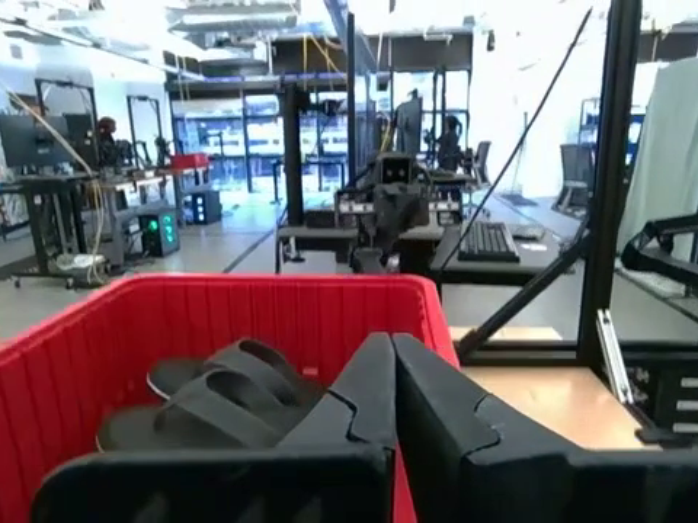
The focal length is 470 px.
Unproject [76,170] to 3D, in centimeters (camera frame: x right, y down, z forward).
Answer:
(-268.1, -89.2, 458.7)

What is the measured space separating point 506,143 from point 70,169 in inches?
175.91

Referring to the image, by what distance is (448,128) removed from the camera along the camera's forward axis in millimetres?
4813

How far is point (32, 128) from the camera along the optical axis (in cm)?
426.8

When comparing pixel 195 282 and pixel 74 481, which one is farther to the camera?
pixel 195 282

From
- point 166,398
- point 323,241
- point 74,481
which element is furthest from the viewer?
point 323,241

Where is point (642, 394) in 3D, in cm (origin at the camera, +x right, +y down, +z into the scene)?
(52.3, 23.8, 83.4)

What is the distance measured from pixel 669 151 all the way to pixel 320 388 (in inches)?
153.83

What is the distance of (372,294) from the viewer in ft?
2.156

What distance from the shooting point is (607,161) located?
72.2 centimetres

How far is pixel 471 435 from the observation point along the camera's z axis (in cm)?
6.1

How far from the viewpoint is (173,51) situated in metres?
5.492

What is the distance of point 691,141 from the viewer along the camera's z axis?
3294mm

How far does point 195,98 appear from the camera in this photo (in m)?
5.636

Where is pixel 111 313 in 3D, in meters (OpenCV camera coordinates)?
(-0.303, 0.066, 0.595)

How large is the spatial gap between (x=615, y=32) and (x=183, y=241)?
5.696 meters

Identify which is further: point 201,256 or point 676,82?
point 201,256

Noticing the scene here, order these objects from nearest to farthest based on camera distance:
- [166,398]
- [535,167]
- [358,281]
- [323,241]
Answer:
[166,398] → [358,281] → [323,241] → [535,167]

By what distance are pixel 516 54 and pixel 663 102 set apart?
183.4 centimetres

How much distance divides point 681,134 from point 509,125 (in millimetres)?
1887

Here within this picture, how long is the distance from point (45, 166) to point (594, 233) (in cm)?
494.9

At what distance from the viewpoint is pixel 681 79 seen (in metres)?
3.402

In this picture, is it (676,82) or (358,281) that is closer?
(358,281)
